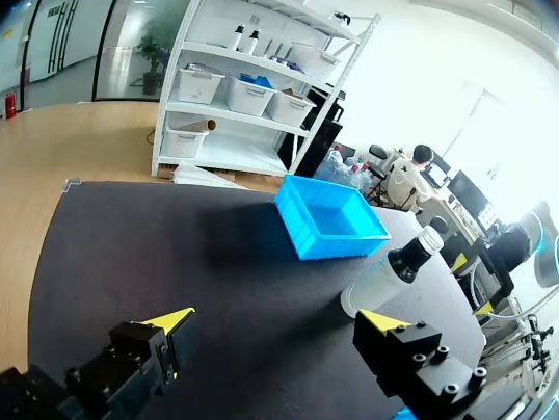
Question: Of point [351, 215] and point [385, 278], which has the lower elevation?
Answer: point [351, 215]

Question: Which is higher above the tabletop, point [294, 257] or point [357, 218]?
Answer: point [357, 218]

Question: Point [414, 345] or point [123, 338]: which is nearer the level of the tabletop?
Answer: point [123, 338]

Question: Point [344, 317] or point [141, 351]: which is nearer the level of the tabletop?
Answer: point [344, 317]

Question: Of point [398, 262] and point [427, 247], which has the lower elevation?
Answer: point [398, 262]

